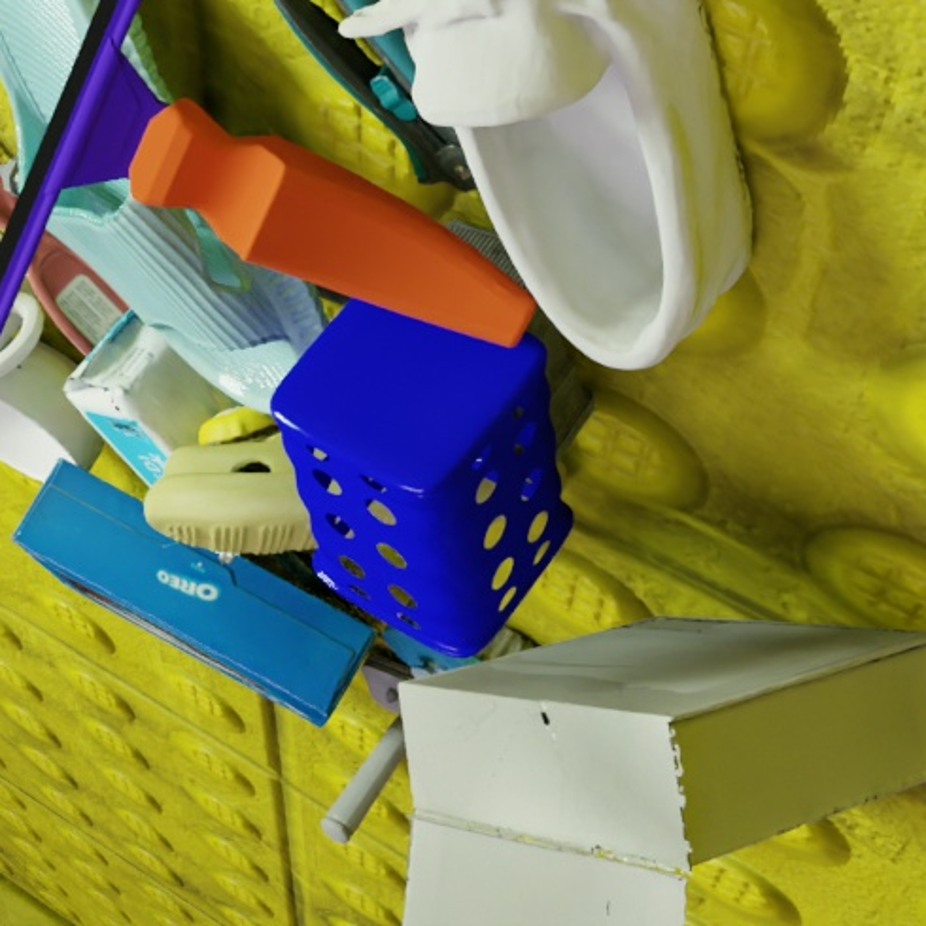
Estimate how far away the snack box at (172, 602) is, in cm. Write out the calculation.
Endpoints: (32, 501), (350, 679)
Physical size ≈ 21.4 cm
Size in pixels = sqrt((350 - 32)^2 + (679 - 501)^2) = 364 px
Focal length ≈ 1730 px
Distance from the camera = focal length * physical size / size in pixels = 1730 * 21.4 / 364 = 101.7 cm
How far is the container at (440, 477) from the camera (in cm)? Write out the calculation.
Endpoints: (426, 323), (426, 648)
Physical size ≈ 12.5 cm
Size in pixels = 648 - 323 = 325 px
Distance from the camera = focal length * physical size / size in pixels = 1730 * 12.5 / 325 = 66.5 cm
